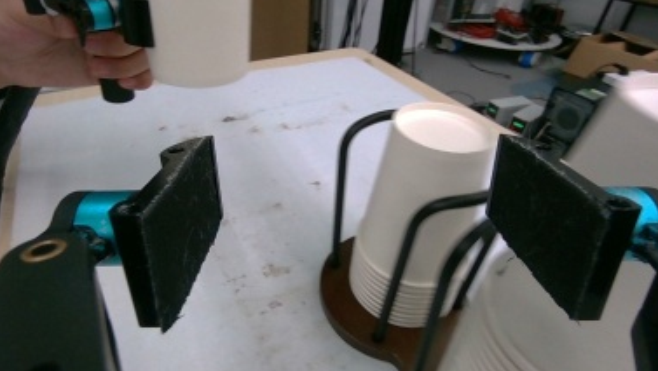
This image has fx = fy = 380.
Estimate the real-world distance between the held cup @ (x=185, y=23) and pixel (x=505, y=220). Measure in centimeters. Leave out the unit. 16.2
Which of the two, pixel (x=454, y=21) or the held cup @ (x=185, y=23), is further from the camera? pixel (x=454, y=21)
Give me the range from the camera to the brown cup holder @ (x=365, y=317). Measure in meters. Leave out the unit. 0.255
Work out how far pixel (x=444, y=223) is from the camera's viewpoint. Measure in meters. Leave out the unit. 0.208
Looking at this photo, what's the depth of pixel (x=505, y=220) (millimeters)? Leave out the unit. 104
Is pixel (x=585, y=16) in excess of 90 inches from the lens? Yes
